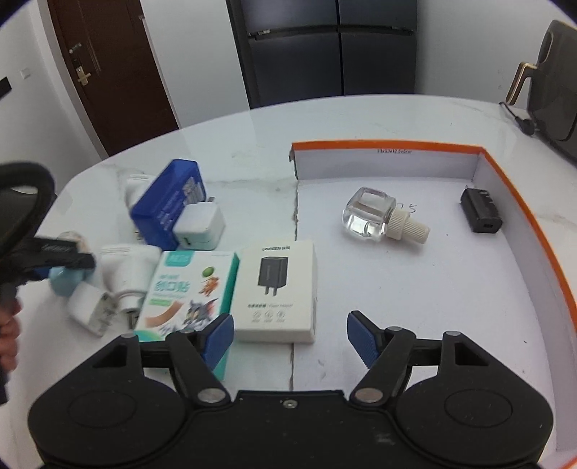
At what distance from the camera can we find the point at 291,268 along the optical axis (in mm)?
195

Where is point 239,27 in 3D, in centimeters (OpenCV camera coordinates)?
(-21.2, -94.6, 81.9)

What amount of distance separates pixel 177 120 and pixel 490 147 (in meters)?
1.239

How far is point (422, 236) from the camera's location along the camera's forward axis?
205 mm

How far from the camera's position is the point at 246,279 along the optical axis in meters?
0.195

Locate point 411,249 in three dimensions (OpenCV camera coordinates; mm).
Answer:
(107, -3, 222)

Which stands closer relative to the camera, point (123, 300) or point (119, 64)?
point (123, 300)

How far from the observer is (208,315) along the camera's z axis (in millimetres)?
176

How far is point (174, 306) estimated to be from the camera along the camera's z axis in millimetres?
183

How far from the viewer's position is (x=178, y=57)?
83.7 centimetres

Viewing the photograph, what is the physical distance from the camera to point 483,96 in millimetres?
727

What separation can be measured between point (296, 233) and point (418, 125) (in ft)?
0.988

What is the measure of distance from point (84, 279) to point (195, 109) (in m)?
1.086

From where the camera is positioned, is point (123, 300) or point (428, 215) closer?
point (123, 300)

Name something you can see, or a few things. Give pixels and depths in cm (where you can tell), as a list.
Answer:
- white charger box (276,289): 18.7 cm
- clear glass bottle (371,215)
- green bandage box (188,292): 18.9 cm
- small black charger (481,215): 21.1 cm
- orange-rimmed tray (497,174): 21.8 cm

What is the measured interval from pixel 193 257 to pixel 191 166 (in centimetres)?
10.7

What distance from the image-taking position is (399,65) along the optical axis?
1.006 meters

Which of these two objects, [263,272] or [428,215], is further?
[428,215]
